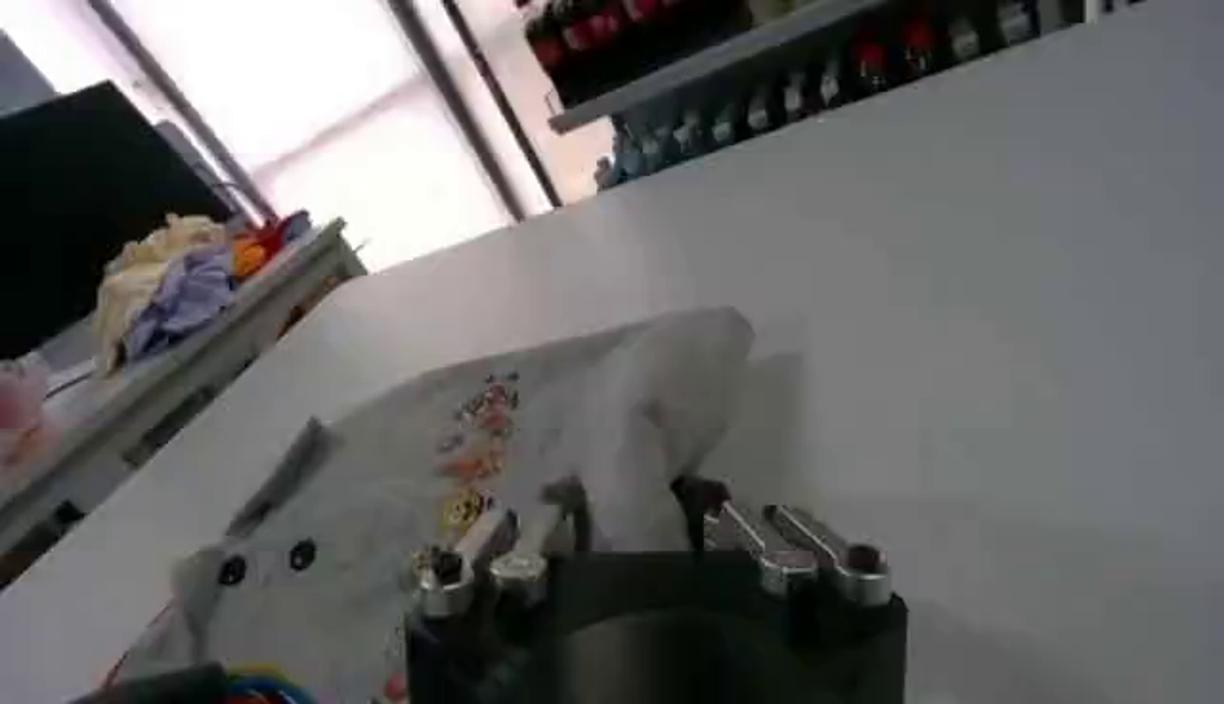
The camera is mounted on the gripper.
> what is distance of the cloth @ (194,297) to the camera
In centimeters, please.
The depth is 104.5 centimeters.
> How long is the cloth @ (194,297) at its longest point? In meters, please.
0.192 meters or so.
